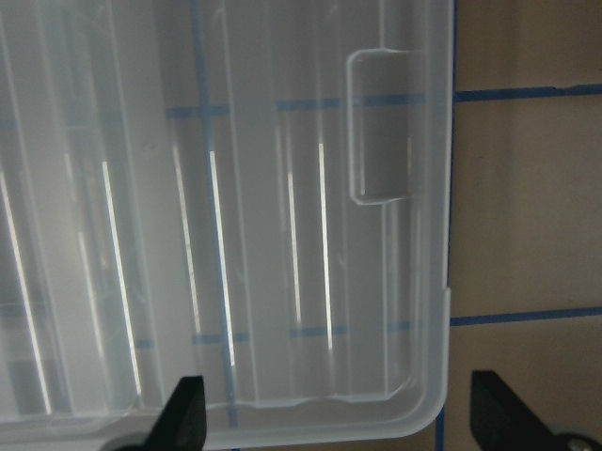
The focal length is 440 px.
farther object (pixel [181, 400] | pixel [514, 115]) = pixel [514, 115]
